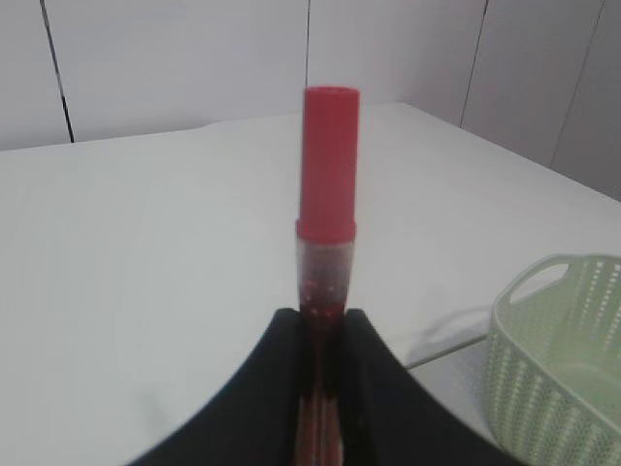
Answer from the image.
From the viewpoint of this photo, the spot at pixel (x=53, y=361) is 351 millimeters away.
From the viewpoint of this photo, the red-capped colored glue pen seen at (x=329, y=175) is 98 millimeters away.
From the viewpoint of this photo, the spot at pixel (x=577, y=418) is 235 millimeters away.
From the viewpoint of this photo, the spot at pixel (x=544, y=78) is 1116 millimeters away.
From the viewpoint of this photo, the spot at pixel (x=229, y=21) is 759 millimeters away.
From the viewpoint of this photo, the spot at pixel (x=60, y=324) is 384 millimeters away.
